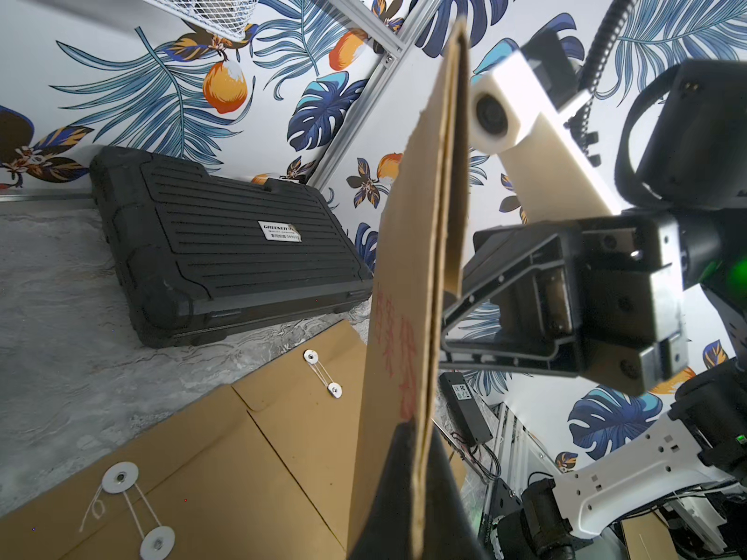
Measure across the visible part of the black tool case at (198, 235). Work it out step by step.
True size ≈ 36.3 cm
Edges: (114, 255), (327, 205)
Apparent size = sqrt((327 - 114)^2 + (255 - 205)^2) = 219 px
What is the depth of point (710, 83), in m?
0.14
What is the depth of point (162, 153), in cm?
51.0
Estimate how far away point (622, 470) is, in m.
0.41
